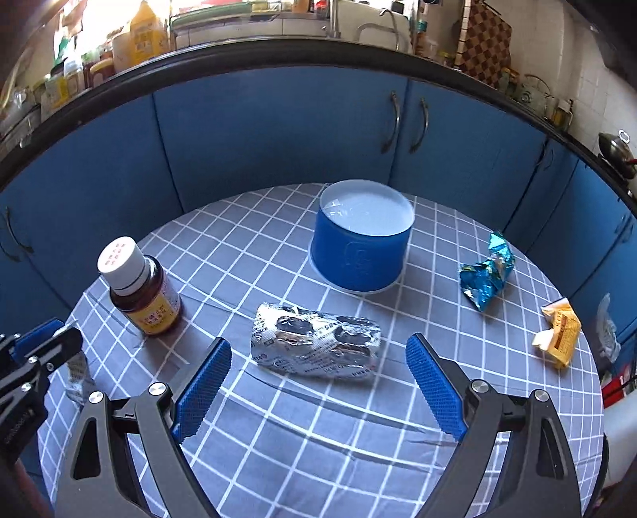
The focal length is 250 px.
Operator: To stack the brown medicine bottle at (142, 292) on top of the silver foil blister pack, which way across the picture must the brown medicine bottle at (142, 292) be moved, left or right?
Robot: right
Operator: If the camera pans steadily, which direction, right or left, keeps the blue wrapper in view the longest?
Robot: right
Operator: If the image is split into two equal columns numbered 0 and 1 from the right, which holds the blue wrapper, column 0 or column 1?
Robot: column 0
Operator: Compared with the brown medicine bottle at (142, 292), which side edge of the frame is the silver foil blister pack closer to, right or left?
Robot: right
